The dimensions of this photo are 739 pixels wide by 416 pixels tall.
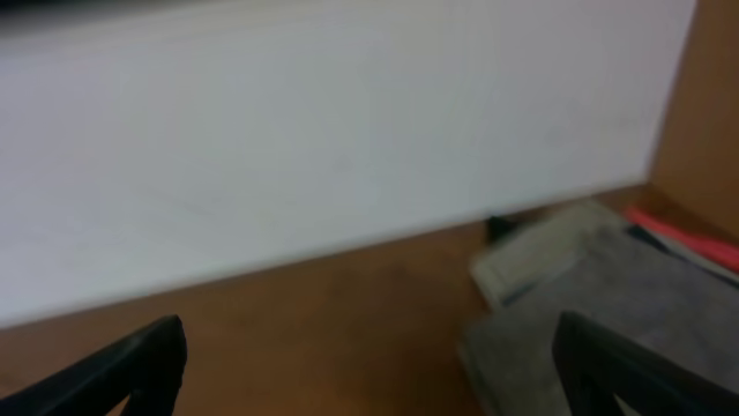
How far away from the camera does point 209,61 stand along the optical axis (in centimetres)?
40.8

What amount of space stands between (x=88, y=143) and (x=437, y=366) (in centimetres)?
47.0

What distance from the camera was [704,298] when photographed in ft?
1.115

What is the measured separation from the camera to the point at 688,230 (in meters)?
0.511

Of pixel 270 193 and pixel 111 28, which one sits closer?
pixel 111 28

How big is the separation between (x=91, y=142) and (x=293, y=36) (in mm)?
265

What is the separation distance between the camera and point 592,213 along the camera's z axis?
0.487 metres

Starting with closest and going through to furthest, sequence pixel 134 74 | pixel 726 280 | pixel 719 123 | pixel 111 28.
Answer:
pixel 111 28, pixel 134 74, pixel 726 280, pixel 719 123

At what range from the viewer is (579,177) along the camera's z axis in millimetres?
597

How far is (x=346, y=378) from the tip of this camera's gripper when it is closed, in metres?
0.349

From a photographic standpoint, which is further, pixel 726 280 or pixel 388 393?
pixel 726 280

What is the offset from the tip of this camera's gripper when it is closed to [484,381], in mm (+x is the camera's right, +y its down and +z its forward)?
(117, 139, 275)

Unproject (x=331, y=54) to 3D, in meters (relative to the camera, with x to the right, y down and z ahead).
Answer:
(-0.039, -0.173, 0.426)

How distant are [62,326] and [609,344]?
680 millimetres

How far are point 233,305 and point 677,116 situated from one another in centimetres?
68.7

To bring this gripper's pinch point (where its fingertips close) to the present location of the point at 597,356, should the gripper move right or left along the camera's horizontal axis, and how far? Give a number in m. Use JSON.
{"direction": "right", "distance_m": 0.049}

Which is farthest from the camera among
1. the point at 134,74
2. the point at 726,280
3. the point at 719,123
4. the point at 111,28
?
the point at 719,123

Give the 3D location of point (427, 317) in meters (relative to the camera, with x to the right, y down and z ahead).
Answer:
(0.075, 0.135, 0.458)

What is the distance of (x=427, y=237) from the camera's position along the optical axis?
0.576m

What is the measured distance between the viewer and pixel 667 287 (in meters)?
0.356

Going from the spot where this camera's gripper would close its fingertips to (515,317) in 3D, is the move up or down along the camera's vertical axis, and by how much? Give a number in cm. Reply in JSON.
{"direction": "down", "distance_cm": 8.1}

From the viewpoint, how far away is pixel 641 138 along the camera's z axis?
0.576 metres

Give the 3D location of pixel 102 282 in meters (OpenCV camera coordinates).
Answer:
(-0.380, 0.109, 0.535)

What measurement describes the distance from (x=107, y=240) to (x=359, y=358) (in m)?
0.371

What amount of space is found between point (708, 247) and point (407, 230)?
394mm

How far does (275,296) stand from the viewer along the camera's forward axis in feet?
1.708

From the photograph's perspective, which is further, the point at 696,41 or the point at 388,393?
the point at 696,41
